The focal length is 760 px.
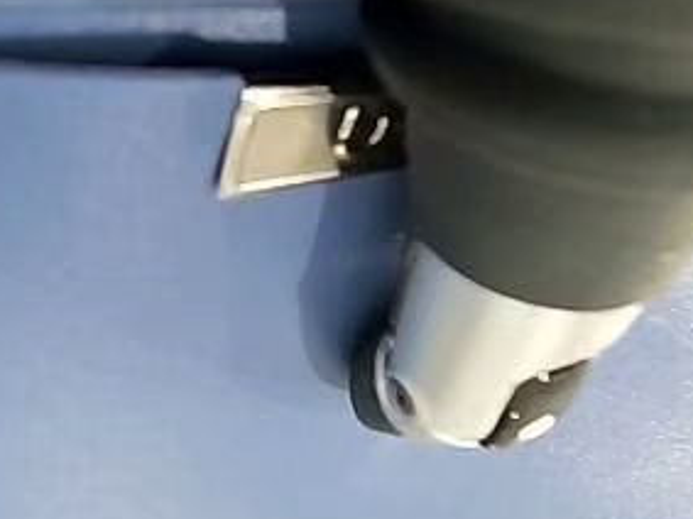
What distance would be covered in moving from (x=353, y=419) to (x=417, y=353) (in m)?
0.02

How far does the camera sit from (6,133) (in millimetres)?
64

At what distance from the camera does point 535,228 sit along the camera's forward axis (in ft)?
0.24

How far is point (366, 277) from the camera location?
3.68 inches

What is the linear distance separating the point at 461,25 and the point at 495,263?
0.02m

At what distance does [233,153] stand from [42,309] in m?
0.03

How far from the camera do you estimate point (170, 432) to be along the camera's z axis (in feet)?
0.31

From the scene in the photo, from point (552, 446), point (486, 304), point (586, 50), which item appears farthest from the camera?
point (552, 446)

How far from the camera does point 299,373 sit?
0.320ft

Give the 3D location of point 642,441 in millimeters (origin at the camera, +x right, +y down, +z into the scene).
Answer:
(49, 31, 144)

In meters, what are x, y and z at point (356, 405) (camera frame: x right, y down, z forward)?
(0.001, 0.020, 0.104)

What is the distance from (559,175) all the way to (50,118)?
0.04 metres

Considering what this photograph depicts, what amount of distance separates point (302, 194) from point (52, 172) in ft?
0.09

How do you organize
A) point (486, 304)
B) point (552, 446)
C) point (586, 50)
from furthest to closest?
point (552, 446) → point (486, 304) → point (586, 50)

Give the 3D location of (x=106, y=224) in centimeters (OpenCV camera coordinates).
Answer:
(-2.4, -0.4, 7.3)

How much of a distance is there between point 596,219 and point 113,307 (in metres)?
0.05

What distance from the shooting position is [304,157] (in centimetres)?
8.0

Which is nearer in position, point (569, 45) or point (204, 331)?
point (569, 45)

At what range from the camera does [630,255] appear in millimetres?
75

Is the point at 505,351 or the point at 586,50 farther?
the point at 505,351

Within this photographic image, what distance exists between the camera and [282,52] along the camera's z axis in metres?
0.07

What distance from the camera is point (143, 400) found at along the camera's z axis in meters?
0.09

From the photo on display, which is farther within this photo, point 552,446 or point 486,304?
point 552,446
